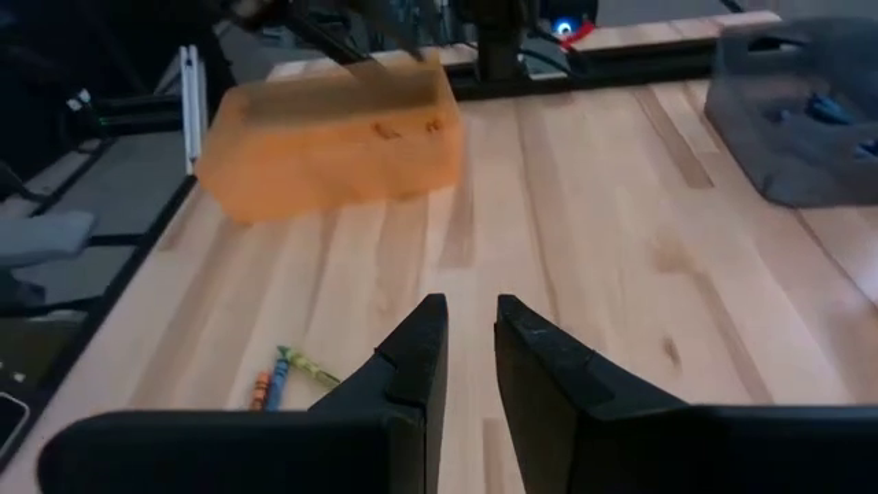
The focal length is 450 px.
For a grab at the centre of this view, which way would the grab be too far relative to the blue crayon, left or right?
right
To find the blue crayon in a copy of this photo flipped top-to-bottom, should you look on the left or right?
left
